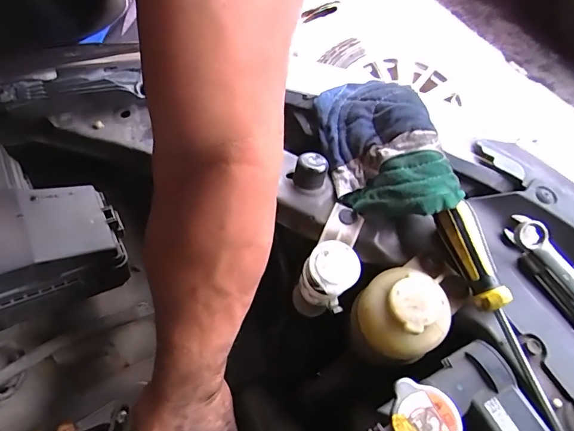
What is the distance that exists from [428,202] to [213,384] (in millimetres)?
242

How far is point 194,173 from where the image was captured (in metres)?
0.256

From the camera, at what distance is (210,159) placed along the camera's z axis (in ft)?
0.813

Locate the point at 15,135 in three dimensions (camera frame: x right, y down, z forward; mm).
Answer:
(-274, -80, 410)

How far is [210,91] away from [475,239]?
257mm

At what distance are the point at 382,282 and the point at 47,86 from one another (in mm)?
352

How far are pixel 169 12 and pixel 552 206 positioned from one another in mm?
383

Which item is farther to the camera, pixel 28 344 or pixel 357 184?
pixel 28 344

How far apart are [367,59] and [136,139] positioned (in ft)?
5.025

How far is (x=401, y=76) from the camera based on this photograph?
1.613 metres

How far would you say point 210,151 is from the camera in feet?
0.806

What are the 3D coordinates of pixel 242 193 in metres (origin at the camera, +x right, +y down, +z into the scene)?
(-0.028, -0.014, 0.258)

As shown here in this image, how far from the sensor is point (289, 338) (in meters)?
0.509

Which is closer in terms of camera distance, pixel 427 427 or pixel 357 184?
pixel 427 427

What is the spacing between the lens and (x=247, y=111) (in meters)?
0.233

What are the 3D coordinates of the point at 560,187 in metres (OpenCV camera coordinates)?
(0.276, -0.028, 0.411)

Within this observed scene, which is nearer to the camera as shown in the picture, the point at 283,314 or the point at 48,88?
the point at 48,88

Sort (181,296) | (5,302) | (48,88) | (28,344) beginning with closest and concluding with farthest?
(181,296) → (5,302) → (48,88) → (28,344)

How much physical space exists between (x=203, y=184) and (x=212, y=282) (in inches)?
3.01

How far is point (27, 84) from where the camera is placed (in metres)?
0.373

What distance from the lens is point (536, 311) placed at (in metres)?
0.359

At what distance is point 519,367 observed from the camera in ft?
1.068

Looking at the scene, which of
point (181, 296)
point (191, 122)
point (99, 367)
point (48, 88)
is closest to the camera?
point (191, 122)
